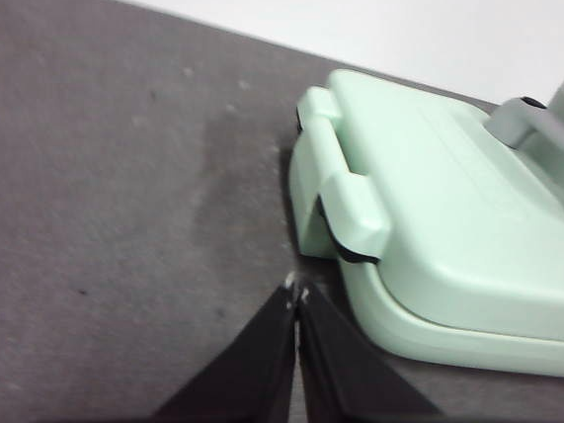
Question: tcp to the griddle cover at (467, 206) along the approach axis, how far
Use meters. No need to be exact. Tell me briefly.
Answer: Approximately 0.14 m.

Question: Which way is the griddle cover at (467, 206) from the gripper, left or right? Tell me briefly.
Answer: Right!

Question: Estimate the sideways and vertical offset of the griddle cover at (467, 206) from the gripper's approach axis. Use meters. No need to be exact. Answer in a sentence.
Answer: The gripper should go 0.10 m to the right and 0.03 m down.

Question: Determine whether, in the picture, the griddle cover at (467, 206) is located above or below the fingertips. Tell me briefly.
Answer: The griddle cover at (467, 206) appears above the fingertips in the picture.

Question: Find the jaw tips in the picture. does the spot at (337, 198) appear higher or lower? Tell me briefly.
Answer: The spot at (337, 198) is higher in the picture.

